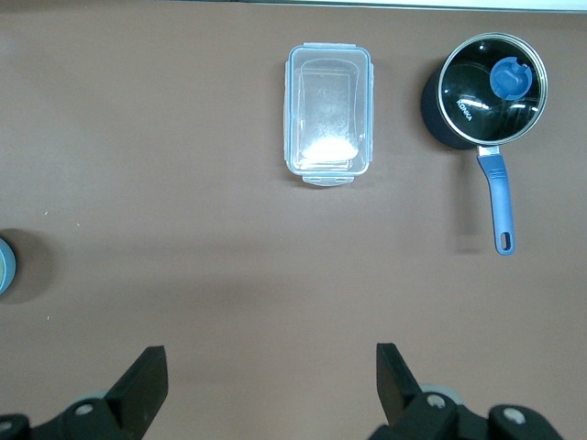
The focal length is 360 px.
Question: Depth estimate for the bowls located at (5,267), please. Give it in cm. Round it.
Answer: 57

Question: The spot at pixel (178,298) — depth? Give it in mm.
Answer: 634

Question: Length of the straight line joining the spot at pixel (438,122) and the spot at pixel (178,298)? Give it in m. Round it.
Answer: 0.54

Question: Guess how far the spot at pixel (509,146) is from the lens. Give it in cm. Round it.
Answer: 64

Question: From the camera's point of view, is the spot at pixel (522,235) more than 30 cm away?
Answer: yes

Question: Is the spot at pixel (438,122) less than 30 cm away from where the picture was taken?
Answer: no

